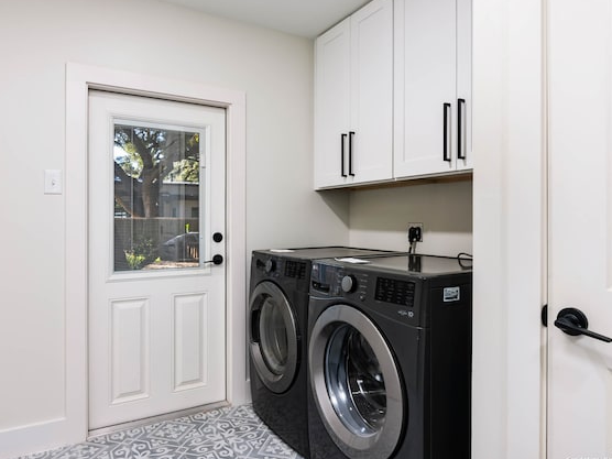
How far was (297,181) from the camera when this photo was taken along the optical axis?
269 cm

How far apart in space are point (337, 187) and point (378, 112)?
1.86ft

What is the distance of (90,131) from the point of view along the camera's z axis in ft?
7.05

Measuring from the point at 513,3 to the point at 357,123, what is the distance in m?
1.24

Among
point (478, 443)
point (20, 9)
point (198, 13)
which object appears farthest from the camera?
point (198, 13)

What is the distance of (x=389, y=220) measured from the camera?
2554 mm

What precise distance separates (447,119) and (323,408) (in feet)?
4.42

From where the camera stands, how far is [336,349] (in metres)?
1.77

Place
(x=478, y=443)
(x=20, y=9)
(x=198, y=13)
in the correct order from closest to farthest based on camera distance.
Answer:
(x=478, y=443) < (x=20, y=9) < (x=198, y=13)

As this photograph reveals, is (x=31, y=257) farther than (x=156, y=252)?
No

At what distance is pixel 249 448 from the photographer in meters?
2.01

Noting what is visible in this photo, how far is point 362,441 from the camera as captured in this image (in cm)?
153

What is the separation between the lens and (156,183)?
7.65 ft

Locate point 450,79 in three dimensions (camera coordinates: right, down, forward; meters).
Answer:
(0.63, -0.65, 1.76)

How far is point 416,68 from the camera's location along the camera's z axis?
192cm

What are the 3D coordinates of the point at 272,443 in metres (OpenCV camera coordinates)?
(-0.17, 1.08, 2.07)

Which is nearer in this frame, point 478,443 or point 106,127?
point 478,443

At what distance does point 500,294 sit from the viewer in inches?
45.2

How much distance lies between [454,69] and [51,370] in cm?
235

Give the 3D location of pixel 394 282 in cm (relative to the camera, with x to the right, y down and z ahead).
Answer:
(31, 18, 142)

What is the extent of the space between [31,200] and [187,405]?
1404 millimetres

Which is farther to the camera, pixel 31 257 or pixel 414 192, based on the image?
pixel 414 192

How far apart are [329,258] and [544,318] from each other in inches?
42.1
